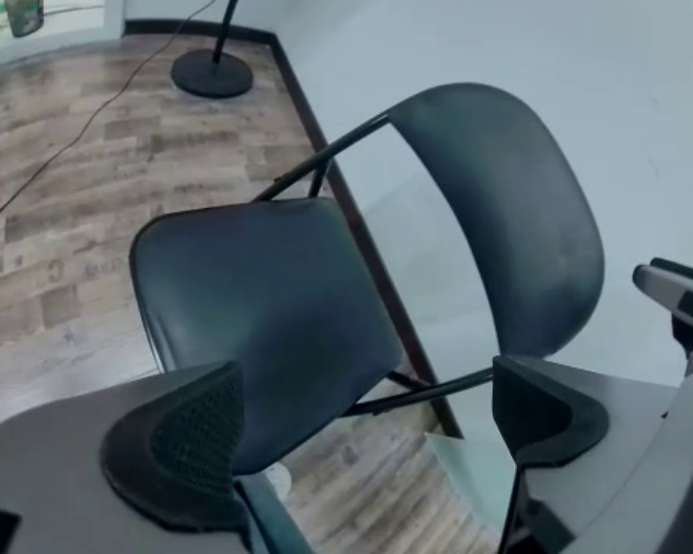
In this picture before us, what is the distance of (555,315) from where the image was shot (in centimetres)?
24.1

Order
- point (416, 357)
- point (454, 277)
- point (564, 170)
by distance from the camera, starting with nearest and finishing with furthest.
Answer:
point (564, 170) < point (454, 277) < point (416, 357)

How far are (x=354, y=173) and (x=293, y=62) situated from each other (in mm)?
851

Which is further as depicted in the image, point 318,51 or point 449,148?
point 318,51

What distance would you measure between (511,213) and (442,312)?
1.972ft

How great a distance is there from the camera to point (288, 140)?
97.2cm

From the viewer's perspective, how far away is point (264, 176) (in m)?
0.862

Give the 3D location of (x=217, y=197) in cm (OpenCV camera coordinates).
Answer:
(-46.9, -27.5, 74.2)

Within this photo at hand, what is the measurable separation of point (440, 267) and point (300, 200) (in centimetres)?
53.7

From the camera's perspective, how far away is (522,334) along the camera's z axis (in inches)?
10.48

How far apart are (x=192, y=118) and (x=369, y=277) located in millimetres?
998

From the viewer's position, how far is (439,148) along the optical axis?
0.909ft

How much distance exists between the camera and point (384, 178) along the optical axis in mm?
799

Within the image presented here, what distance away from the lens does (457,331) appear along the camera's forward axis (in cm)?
77.3

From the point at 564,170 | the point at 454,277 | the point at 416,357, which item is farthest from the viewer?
the point at 416,357

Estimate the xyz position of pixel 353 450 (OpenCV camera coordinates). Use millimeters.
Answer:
(13, 632, 732)

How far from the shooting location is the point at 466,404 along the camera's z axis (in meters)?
0.836

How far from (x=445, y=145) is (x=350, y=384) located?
1.359 ft

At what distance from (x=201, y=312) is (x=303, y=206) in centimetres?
26.3

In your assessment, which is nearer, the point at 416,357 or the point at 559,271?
the point at 559,271

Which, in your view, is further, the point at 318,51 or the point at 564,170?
the point at 318,51

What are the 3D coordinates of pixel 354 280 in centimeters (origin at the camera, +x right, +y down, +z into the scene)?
(1.6, 0.8, 45.0)

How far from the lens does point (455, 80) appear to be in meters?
0.462
